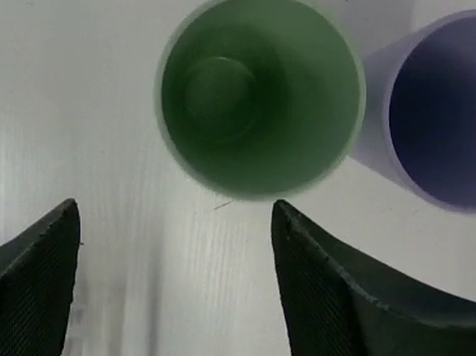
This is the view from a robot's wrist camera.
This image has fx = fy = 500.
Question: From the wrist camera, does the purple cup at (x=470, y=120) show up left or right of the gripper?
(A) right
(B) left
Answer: A

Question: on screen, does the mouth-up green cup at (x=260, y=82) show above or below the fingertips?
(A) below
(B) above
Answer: B

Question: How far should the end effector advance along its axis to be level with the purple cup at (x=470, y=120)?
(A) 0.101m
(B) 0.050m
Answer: A

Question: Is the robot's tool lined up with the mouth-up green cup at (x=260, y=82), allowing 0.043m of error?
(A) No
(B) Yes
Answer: A

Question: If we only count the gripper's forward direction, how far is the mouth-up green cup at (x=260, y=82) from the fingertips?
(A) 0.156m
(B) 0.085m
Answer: A

